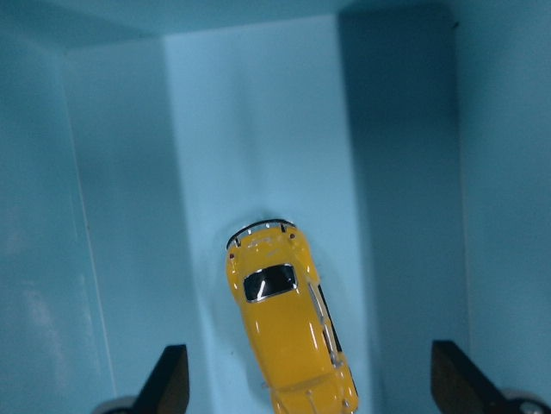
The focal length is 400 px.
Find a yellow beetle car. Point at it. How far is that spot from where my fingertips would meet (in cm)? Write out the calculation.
Where the fingertips would meet: at (306, 351), depth: about 16.0 cm
Yellow beetle car: at (270, 269), depth: about 20.1 cm
Forward = object depth - fingertip depth = 20.1 - 16.0 = 4.1 cm
Right of the fingertips: about -1.5 cm
Down from the fingertips: about -2.6 cm
Straight-line distance = sqrt(forward^2 + right^2 + down^2) = sqrt(4.1^2 + (-1.5)^2 + (-2.6)^2) = 5.1 cm
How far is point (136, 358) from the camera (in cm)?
24.1
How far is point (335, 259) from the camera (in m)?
0.234
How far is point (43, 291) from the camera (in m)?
0.196
